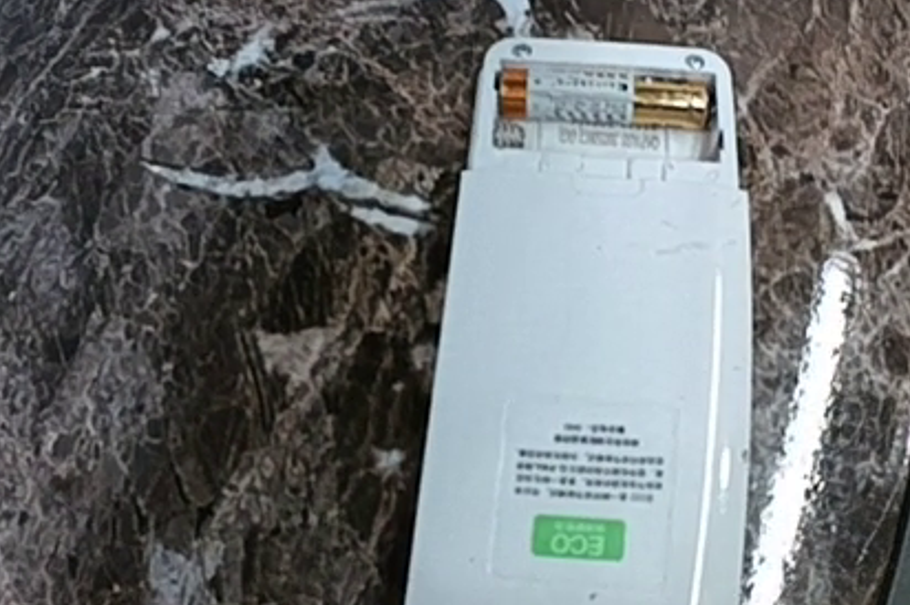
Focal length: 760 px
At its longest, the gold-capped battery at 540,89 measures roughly 4.3 cm.
